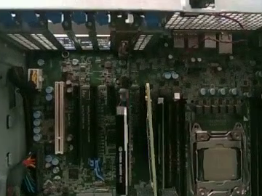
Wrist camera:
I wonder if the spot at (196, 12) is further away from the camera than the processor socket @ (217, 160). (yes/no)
No
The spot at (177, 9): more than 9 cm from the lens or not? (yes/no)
Yes
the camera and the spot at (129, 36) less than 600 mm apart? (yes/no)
Yes
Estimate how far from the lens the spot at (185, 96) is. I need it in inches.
Roughly 14.4 in.
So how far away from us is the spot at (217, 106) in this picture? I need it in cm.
Roughly 36.5 cm.
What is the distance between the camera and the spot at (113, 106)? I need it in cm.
Estimated at 35.8 cm.
